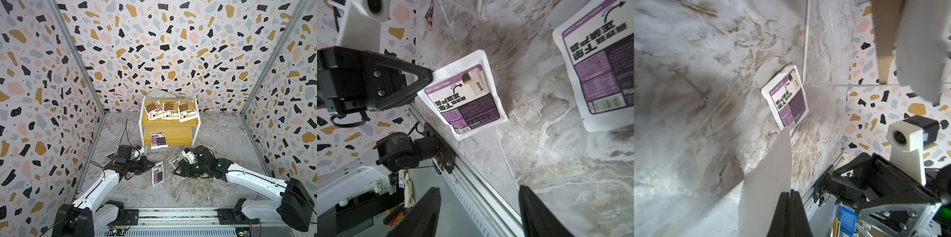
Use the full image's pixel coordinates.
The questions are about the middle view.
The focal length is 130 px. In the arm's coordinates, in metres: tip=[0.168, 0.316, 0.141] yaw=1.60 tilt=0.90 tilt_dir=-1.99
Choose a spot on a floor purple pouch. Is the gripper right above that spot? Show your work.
Floor purple pouch: pixel (622, 61)
Where the gripper would land: (552, 150)
Offset right in the image ≈ 0.057 m
Offset up in the image ≈ 0.094 m
Image right, in the arm's axes = (cos(yaw), sin(yaw)) = (cos(1.60), sin(1.60)) = (-0.029, 1.000)
Image up, in the arm's axes = (-sin(yaw), cos(yaw)) = (-1.000, -0.029)
Move = offset right · image right + offset up · image up = 0.057 · (-0.029, 1.000) + 0.094 · (-1.000, -0.029) = (-0.096, 0.054) m
Target = tip + move = (0.168, 0.316) + (-0.096, 0.054) = (0.072, 0.370) m
Length of the move = √((-0.096)² + 0.054²) = 0.110 m
Lined up (within 0.02 m)? 0.110 ≥ 0.02, so no
